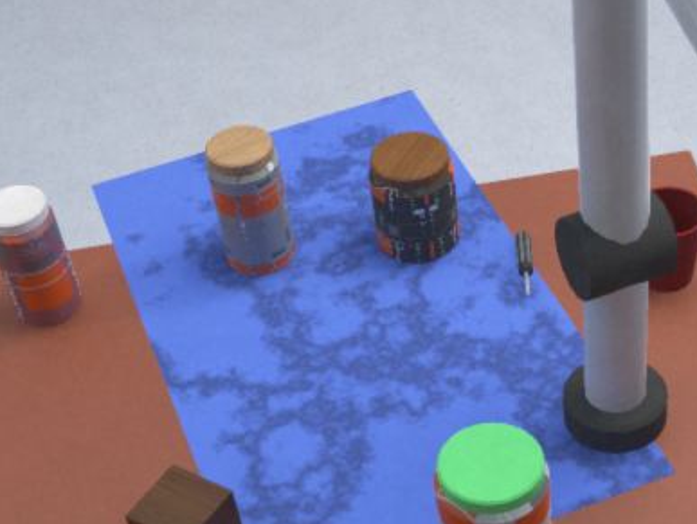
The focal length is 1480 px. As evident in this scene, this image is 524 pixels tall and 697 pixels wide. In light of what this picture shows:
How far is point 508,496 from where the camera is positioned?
1.060 metres

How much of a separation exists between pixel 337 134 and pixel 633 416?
548 millimetres

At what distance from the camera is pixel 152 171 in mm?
1628

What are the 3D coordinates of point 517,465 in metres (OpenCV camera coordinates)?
(0.124, 0.150, 1.080)

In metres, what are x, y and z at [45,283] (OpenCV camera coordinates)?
(-0.284, 0.021, 1.421)

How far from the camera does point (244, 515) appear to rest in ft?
4.108

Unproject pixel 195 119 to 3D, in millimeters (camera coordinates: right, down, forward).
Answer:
(-278, -258, 2758)

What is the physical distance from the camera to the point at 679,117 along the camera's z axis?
2.592m

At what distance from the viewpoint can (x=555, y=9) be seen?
9.486 feet

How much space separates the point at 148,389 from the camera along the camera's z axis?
1.380 m

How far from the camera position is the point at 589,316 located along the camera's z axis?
1182 mm

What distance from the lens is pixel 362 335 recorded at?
1398 mm

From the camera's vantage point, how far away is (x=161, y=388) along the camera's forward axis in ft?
4.527
